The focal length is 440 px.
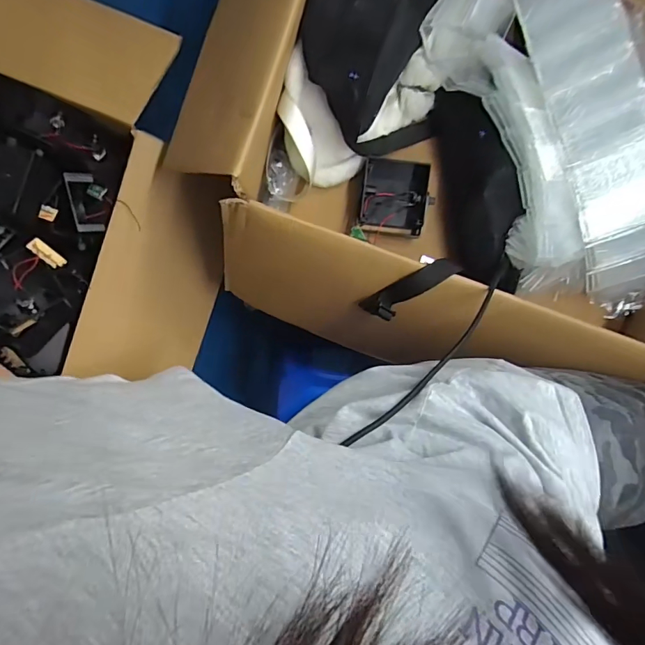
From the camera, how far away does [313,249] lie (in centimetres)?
51.9

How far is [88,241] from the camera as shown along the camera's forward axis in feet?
2.21

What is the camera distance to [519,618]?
0.17 metres

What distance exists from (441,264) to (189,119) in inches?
14.60

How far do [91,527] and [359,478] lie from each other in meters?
0.12

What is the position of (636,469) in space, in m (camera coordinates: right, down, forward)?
(0.308, 0.144, 0.427)

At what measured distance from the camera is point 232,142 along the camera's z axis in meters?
0.49

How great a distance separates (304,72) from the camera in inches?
21.64

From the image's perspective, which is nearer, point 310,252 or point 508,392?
point 508,392

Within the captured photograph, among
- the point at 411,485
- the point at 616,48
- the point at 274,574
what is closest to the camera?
the point at 274,574

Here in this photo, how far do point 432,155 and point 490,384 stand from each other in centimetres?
35.8

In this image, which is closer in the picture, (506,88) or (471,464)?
(471,464)

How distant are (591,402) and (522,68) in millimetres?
387

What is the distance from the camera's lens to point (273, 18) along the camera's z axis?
0.49 metres

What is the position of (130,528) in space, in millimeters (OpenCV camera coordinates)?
(-66, 71, 151)

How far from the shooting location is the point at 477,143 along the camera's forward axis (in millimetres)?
579

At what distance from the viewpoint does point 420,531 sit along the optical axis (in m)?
0.18

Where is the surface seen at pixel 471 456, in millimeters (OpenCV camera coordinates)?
(118, 106, 346)

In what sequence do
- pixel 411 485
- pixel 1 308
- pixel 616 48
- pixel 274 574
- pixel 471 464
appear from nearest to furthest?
pixel 274 574, pixel 411 485, pixel 471 464, pixel 616 48, pixel 1 308

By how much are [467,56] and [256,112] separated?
26.8 centimetres

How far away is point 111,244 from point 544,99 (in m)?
0.59

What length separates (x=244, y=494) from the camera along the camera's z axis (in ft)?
0.61

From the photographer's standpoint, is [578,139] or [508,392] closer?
[508,392]
